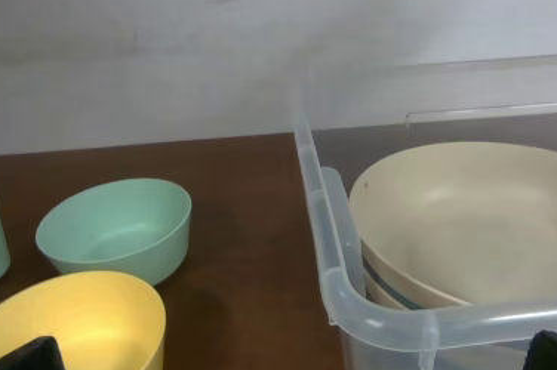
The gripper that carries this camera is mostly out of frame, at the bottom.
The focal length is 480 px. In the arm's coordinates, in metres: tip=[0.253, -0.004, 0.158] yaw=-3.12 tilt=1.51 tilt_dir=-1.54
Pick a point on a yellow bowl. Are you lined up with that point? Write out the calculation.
Yellow bowl: at (97, 308)
Spot straight below the gripper: below the image
Offset right in the image: about -0.142 m
Offset up in the image: about 0.171 m
Image right, in the arm's axes = (cos(yaw), sin(yaw)) = (cos(-3.12), sin(-3.12)) = (-1.000, -0.022)
Image up, in the arm's axes = (-sin(yaw), cos(yaw)) = (0.022, -1.000)
Move = offset right * image right + offset up * image up = -0.142 * (-1.000, -0.022) + 0.171 * (0.022, -1.000) = (0.146, -0.168) m
Goal = tip + move = (0.253, -0.004) + (0.146, -0.168) = (0.399, -0.172) m
Length of the move = sqrt(0.146^2 + (-0.168)^2) = 0.223 m
Lined up (within 0.02 m)? 0.223 >= 0.02, so no
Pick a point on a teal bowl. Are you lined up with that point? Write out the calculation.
Teal bowl: at (116, 228)
Spot straight below the gripper: below the image
Offset right in the image: about -0.172 m
Offset up in the image: about 0.288 m
Image right, in the arm's axes = (cos(yaw), sin(yaw)) = (cos(-3.12), sin(-3.12)) = (-1.000, -0.022)
Image up, in the arm's axes = (-sin(yaw), cos(yaw)) = (0.022, -1.000)
Move = offset right * image right + offset up * image up = -0.172 * (-1.000, -0.022) + 0.288 * (0.022, -1.000) = (0.178, -0.284) m
Goal = tip + move = (0.253, -0.004) + (0.178, -0.284) = (0.431, -0.288) m
Length of the move = sqrt(0.178^2 + (-0.284)^2) = 0.335 m
Lined up (within 0.02 m)? 0.335 >= 0.02, so no
